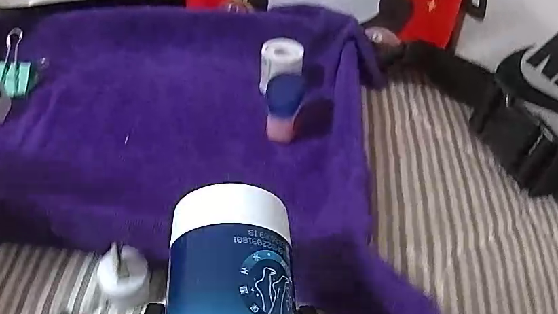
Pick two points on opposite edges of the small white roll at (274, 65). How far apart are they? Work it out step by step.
Real size ≈ 2.8 cm
Edges: (260, 65), (302, 67)
Size in the image = √((302 - 260)² + (67 - 65)²) = 42 px
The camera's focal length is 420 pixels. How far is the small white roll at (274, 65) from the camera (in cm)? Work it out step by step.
Depth = focal length × real size / size in the image = 420 × 2.8 / 42 = 28.0 cm
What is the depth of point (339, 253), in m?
0.166
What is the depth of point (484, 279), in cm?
19.4
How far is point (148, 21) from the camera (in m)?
0.313
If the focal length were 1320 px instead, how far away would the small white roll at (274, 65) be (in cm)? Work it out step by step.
Depth = focal length × real size / size in the image = 1320 × 2.8 / 42 = 88.0 cm
